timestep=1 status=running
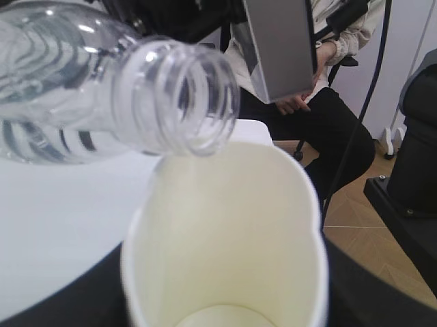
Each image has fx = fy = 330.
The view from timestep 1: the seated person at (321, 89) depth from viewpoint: 48.8 in
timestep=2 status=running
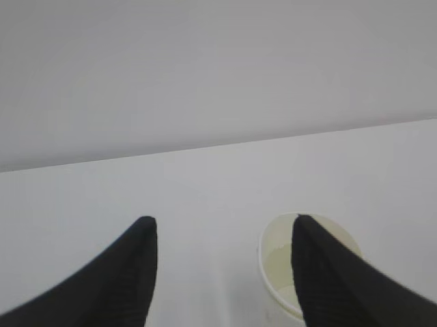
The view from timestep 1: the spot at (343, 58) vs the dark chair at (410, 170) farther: the spot at (343, 58)
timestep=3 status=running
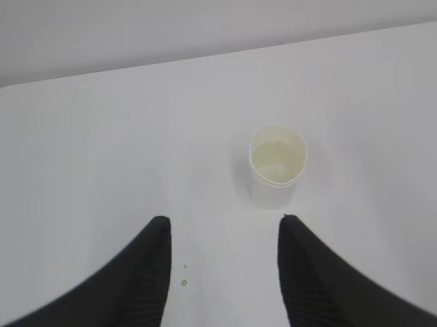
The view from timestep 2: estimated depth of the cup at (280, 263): 9.3 in
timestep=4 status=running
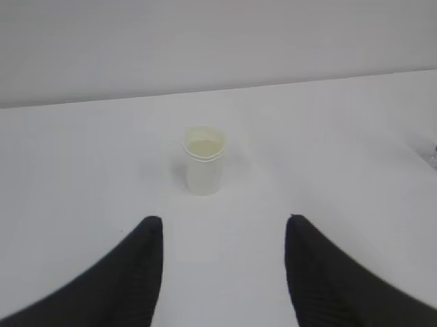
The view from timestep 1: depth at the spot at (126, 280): 3.1 in
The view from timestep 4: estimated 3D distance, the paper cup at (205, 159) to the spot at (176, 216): 3.8 in
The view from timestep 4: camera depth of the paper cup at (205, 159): 18.1 in
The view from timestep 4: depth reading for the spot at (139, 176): 21.4 in
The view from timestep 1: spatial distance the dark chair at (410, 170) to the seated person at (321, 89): 36.7 in
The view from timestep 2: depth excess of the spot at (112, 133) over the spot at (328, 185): 2.8 in
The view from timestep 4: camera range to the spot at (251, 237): 18.3 in
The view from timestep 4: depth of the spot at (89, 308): 2.6 in
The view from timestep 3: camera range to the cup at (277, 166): 16.9 in
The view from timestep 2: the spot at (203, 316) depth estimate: 10.5 in
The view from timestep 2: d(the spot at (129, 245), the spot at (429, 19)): 20.3 in
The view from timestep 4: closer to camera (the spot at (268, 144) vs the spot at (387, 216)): the spot at (387, 216)
